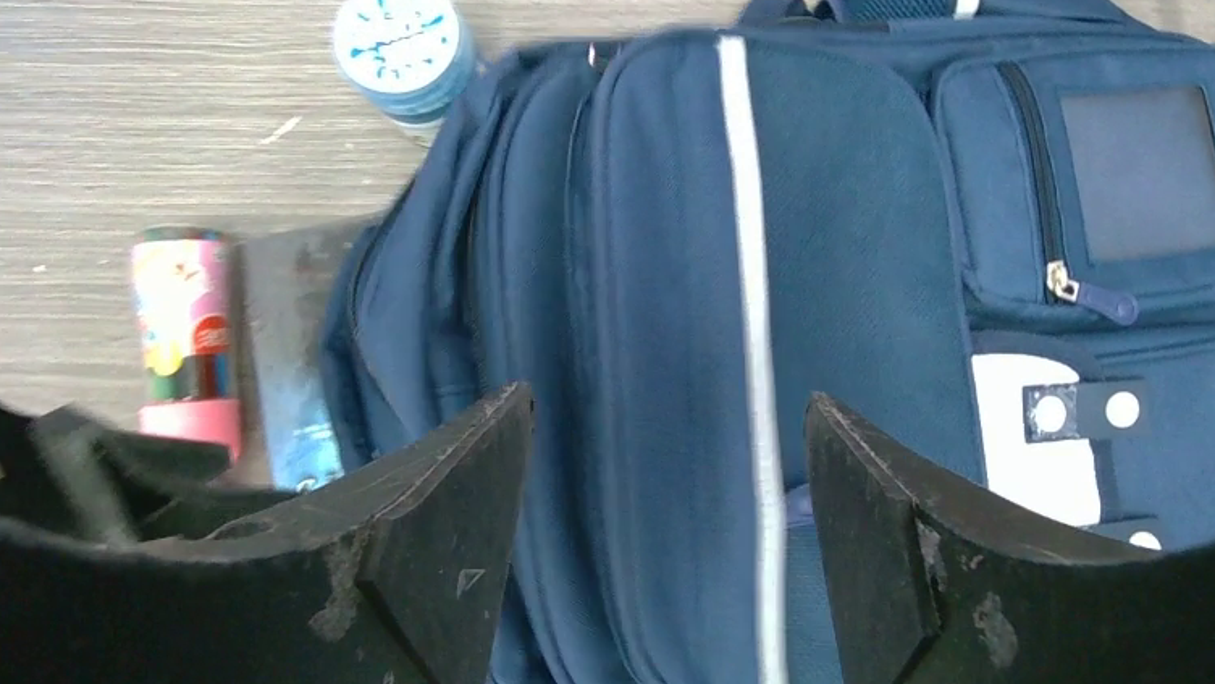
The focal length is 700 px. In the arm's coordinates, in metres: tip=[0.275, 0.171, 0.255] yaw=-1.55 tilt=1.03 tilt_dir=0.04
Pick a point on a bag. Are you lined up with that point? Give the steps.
Bag: pixel (918, 206)
Going straight down, the gripper lands at: (683, 418)
Error right in the picture ~ 0.105 m
Error up in the picture ~ 0.095 m
Picture right, in the arm's axes = (cos(yaw), sin(yaw)) = (cos(-1.55), sin(-1.55)) = (0.021, -1.000)
Picture up, in the arm's axes = (-sin(yaw), cos(yaw)) = (1.000, 0.021)
Move = error right * picture right + error up * picture up = 0.105 * (0.021, -1.000) + 0.095 * (1.000, 0.021) = (0.097, -0.103) m
New position = tip + move = (0.275, 0.171) + (0.097, -0.103) = (0.372, 0.068) m
Length of the move = sqrt(0.097**2 + (-0.103)**2) = 0.141 m
Lined up (within 0.02 m)? 0.141 >= 0.02, so no
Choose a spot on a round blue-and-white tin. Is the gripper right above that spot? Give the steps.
Round blue-and-white tin: pixel (399, 31)
Going straight down, the gripper lands at: (683, 418)
Error right in the picture ~ -0.141 m
Error up in the picture ~ 0.188 m
Picture right, in the arm's axes = (cos(yaw), sin(yaw)) = (cos(-1.55), sin(-1.55)) = (0.021, -1.000)
Picture up, in the arm's axes = (-sin(yaw), cos(yaw)) = (1.000, 0.021)
Move = error right * picture right + error up * picture up = -0.141 * (0.021, -1.000) + 0.188 * (1.000, 0.021) = (0.185, 0.145) m
New position = tip + move = (0.275, 0.171) + (0.185, 0.145) = (0.460, 0.316) m
Length of the move = sqrt(0.185**2 + 0.145**2) = 0.235 m
Lined up (within 0.02 m)? 0.235 >= 0.02, so no
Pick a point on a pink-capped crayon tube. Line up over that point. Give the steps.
Pink-capped crayon tube: pixel (181, 293)
Going straight down, the gripper lands at: (683, 418)
Error right in the picture ~ -0.262 m
Error up in the picture ~ 0.063 m
Picture right, in the arm's axes = (cos(yaw), sin(yaw)) = (cos(-1.55), sin(-1.55)) = (0.021, -1.000)
Picture up, in the arm's axes = (-sin(yaw), cos(yaw)) = (1.000, 0.021)
Move = error right * picture right + error up * picture up = -0.262 * (0.021, -1.000) + 0.063 * (1.000, 0.021) = (0.057, 0.263) m
New position = tip + move = (0.275, 0.171) + (0.057, 0.263) = (0.332, 0.434) m
Length of the move = sqrt(0.057**2 + 0.263**2) = 0.269 m
Already lined up (within 0.02 m)? 0.269 >= 0.02, so no
